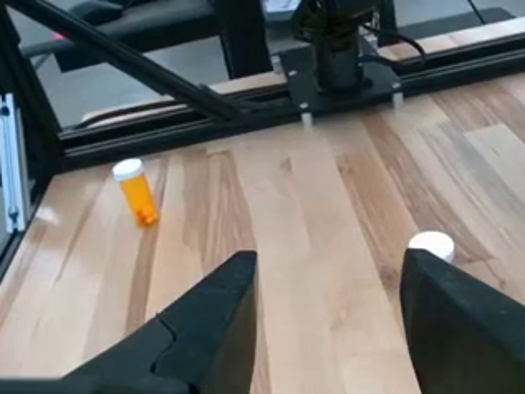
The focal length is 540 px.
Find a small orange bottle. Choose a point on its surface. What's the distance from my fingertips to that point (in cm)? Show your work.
Where the fingertips would meet: pixel (330, 273), depth ≈ 10.9 cm
Small orange bottle: pixel (128, 171), depth ≈ 48.3 cm
Forward = object depth − fingertip depth = 48.3 − 10.9 = 37.4 cm
Right of the fingertips ≈ -14.7 cm
Down from the fingertips ≈ -2.8 cm
Distance = √(forward² + right² + down²) = √(37.4² + (-14.7)² + (-2.8)²) = 40.3 cm
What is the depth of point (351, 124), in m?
0.61
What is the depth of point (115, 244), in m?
0.50
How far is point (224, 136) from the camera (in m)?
0.64
